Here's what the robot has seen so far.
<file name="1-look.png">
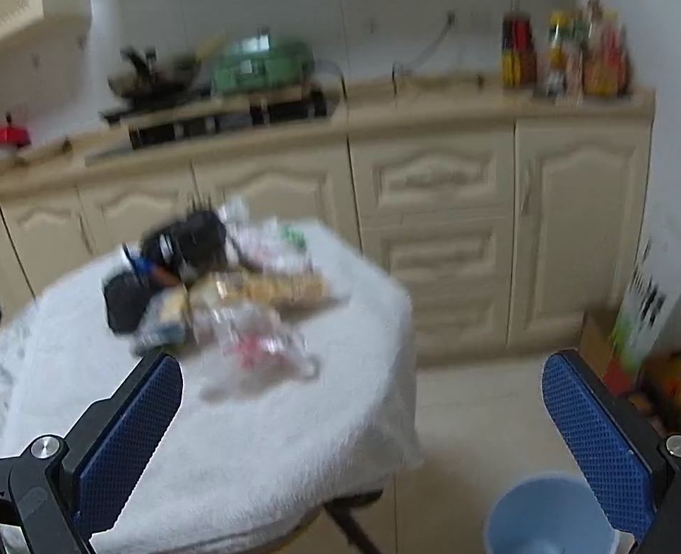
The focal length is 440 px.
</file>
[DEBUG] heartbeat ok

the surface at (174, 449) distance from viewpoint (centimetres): 27
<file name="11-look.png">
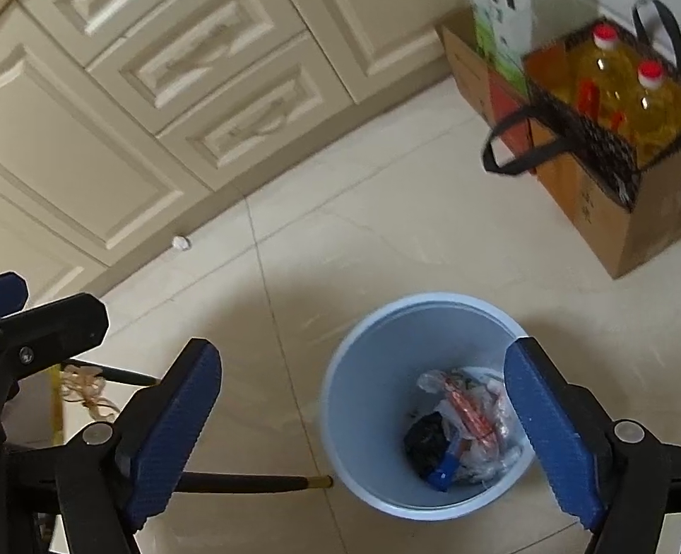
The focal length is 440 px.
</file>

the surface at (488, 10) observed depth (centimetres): 53
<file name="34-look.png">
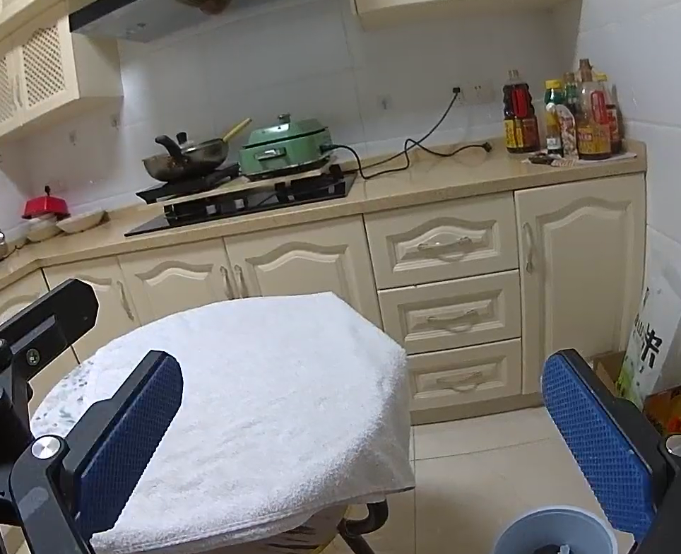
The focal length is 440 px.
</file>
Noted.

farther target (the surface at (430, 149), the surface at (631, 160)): surface at (430, 149)
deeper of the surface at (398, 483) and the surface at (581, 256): surface at (581, 256)
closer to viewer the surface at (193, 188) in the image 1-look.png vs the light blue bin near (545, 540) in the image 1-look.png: light blue bin near (545, 540) in the image 1-look.png
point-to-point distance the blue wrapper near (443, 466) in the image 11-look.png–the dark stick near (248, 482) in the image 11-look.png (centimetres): 25
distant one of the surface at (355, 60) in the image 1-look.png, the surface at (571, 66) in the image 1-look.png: surface at (355, 60) in the image 1-look.png
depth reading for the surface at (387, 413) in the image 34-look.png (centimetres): 42
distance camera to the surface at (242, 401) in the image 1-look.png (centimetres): 31
